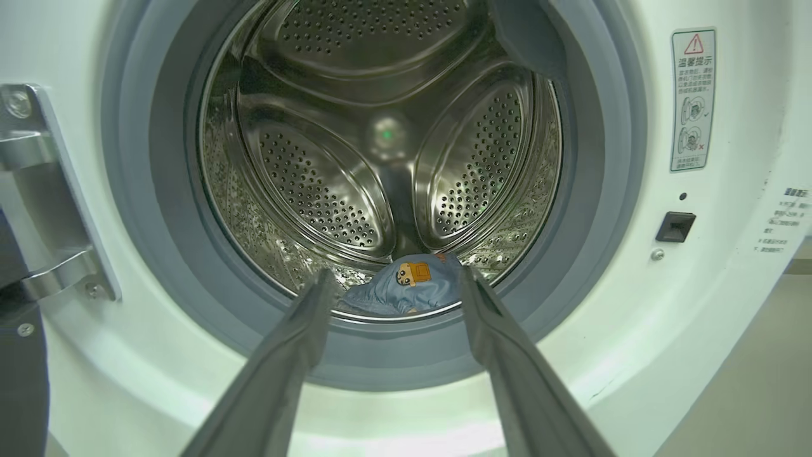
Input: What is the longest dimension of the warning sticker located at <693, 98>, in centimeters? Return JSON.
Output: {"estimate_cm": 8.1}
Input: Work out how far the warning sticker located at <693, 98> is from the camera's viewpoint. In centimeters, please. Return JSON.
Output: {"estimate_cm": 17.3}
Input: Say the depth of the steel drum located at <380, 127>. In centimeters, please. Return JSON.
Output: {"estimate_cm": 48.9}
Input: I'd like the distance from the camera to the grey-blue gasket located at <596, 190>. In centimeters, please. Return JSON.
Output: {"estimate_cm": 20.0}
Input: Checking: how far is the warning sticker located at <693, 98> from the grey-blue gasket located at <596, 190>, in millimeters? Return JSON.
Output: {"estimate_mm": 72}
